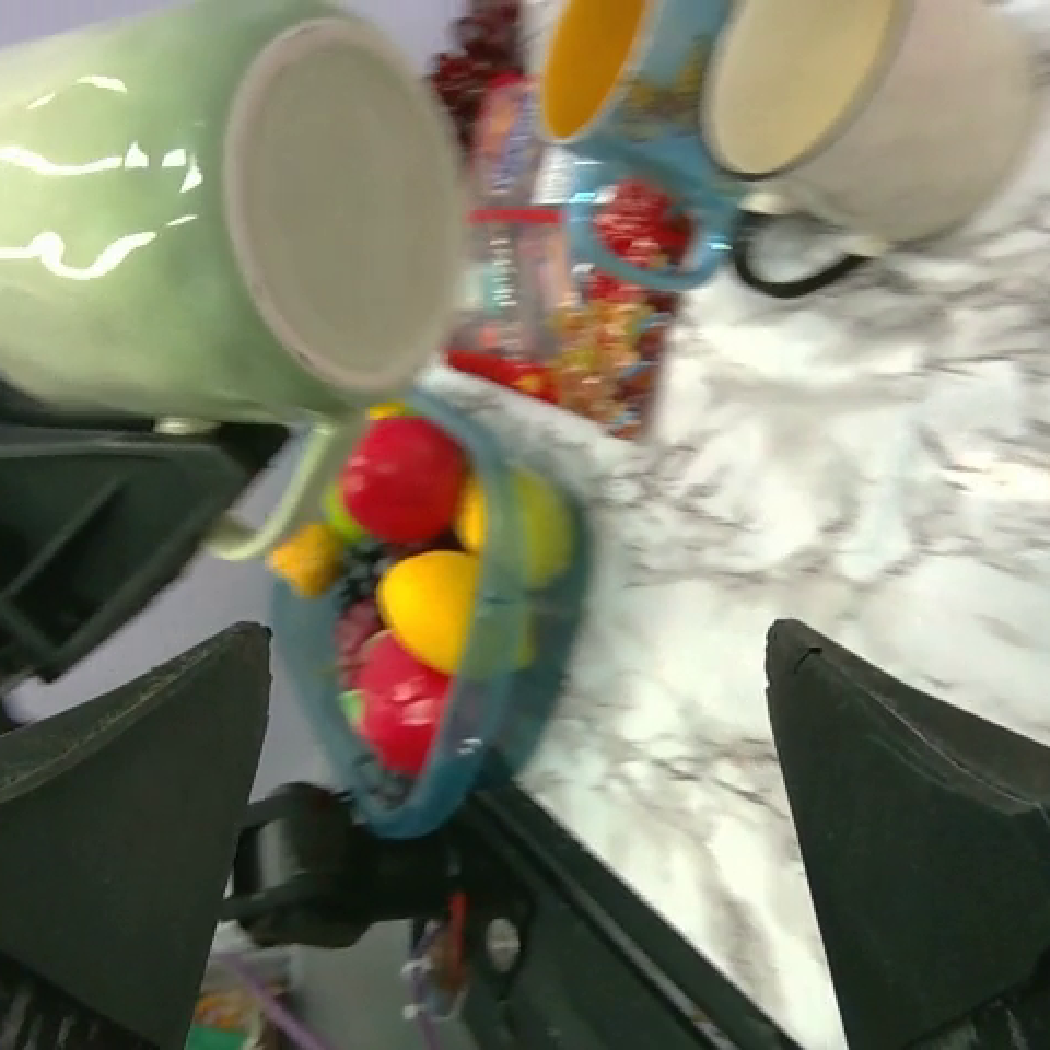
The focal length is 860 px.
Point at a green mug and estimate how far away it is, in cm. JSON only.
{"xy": [187, 217], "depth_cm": 14.7}
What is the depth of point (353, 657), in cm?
61.8
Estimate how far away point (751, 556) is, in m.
0.394
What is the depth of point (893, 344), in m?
0.343
